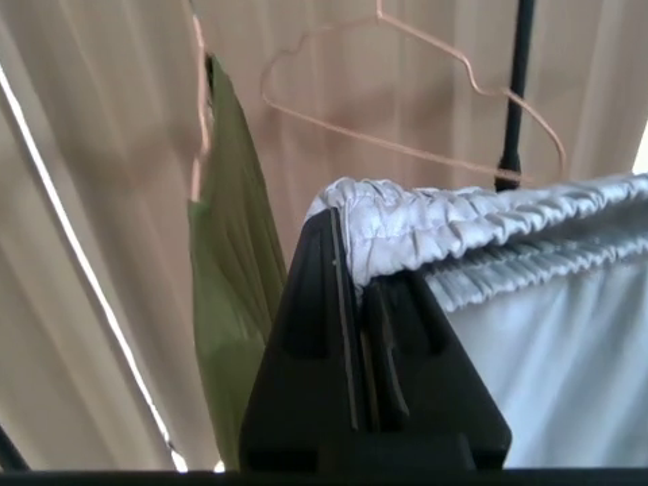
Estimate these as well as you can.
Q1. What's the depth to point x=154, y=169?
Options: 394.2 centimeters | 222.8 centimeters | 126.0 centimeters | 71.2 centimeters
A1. 71.2 centimeters

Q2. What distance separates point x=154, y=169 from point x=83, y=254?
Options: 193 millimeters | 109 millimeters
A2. 193 millimeters

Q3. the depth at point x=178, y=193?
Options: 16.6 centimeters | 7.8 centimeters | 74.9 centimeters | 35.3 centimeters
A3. 74.9 centimeters

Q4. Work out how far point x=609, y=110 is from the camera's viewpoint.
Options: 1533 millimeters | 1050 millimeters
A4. 1050 millimeters

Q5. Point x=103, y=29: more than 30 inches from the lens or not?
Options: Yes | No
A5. No

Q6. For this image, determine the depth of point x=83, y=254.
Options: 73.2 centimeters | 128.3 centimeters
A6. 73.2 centimeters

